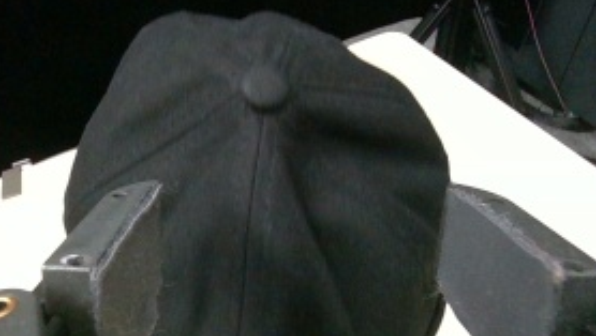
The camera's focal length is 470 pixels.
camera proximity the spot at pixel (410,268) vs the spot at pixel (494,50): spot at pixel (410,268)
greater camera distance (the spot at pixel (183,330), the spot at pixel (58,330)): spot at pixel (183,330)
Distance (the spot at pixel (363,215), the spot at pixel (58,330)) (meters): 0.12
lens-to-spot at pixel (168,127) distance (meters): 0.16
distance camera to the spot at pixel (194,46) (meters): 0.17
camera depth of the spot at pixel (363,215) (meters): 0.17
